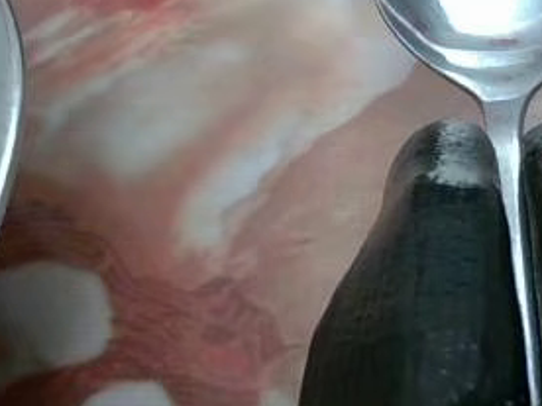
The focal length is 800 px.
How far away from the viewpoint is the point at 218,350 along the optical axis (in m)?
0.13

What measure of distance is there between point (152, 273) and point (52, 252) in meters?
0.02

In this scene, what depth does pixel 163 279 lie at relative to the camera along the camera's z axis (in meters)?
0.14

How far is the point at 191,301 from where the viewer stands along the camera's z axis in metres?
0.14

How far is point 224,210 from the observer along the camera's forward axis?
5.85 inches

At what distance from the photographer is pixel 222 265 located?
5.53 inches

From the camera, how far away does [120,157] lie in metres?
0.16

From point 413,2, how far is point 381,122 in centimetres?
3.4

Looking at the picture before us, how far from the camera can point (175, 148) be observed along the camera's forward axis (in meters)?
0.16

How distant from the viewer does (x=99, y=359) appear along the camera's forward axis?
13.3cm

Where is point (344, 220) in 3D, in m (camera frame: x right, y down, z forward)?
(0.013, 0.003, 0.141)

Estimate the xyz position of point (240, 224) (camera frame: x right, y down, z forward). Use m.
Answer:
(-0.005, 0.004, 0.146)

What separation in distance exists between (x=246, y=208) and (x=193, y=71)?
44 millimetres

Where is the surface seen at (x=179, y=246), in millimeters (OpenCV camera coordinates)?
(-16, 7, 145)

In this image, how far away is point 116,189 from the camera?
157mm
